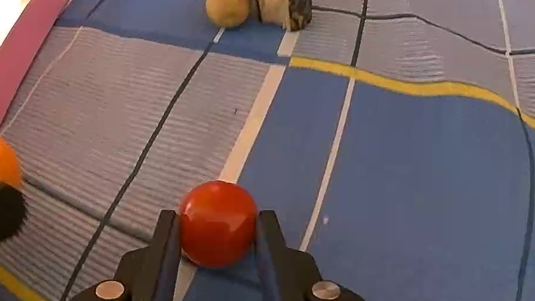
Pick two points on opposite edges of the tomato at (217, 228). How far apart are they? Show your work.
Actual size ≈ 3.0 cm
Endpoints: (217, 180), (217, 266)
Size in pixels = 266 - 180 = 86 px
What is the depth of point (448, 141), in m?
0.136
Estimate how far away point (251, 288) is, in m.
0.121
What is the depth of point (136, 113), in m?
0.178
